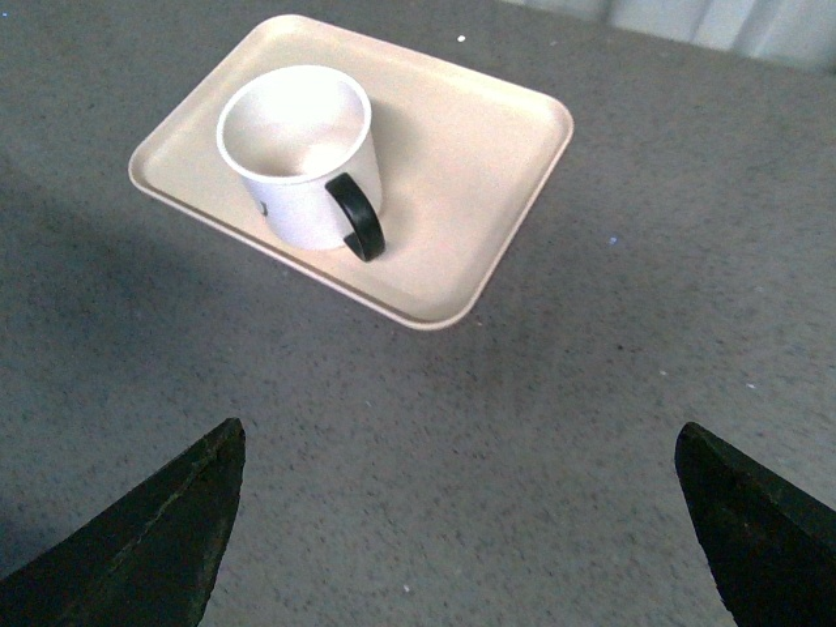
Physically, the mug near x=294, y=129 is about 4.6 in in length.
The estimated depth of the handle near x=367, y=242 from the camera is 12.4 in.
The photo places the mug near x=294, y=129 at a depth of 14.3 in.
Straight-line distance, the mug near x=294, y=129 to the handle near x=367, y=242: 4.5 in.
